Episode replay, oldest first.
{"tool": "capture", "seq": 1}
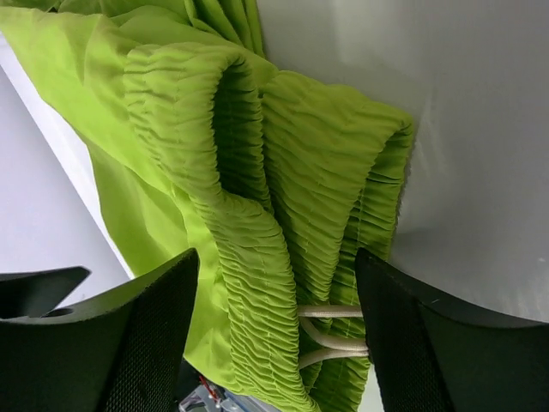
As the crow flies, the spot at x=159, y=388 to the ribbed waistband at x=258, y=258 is 2.3in.
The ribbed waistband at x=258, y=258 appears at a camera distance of 5.6in.
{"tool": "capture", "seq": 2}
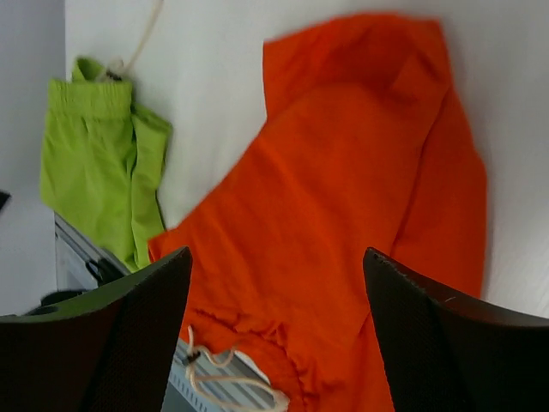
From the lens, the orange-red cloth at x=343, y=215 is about 11.2in away.
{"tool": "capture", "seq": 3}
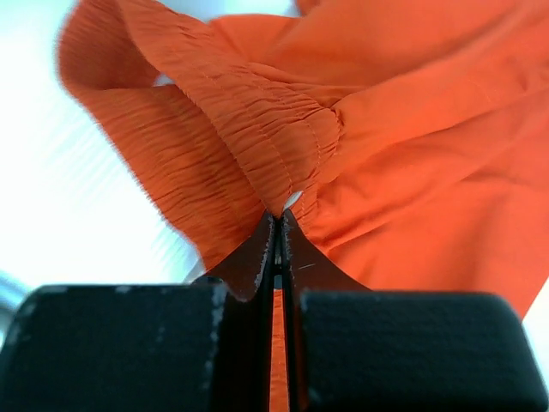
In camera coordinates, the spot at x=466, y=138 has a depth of 9.9in.
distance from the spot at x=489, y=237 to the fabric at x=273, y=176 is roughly 7.4in
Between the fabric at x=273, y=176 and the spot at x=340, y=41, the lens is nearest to the fabric at x=273, y=176.
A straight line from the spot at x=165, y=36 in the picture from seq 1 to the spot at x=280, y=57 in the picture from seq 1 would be 2.1in long.
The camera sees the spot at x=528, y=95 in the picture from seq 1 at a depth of 3.8in.
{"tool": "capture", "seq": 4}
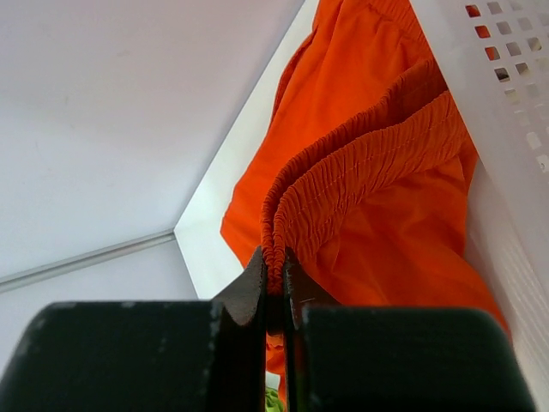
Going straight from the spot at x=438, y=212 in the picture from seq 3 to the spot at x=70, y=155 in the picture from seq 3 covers 10.2in.
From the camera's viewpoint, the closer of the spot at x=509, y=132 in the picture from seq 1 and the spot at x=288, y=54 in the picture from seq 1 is the spot at x=509, y=132 in the picture from seq 1.
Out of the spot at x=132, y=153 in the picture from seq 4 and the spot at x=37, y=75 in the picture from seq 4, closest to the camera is the spot at x=37, y=75 in the picture from seq 4.
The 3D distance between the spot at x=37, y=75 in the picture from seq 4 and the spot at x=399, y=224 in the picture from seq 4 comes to 12.6in.
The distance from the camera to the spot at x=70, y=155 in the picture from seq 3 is 8.3in.
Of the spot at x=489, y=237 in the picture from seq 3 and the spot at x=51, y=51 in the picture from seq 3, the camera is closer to the spot at x=51, y=51 in the picture from seq 3.
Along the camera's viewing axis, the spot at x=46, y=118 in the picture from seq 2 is 22.2in out.
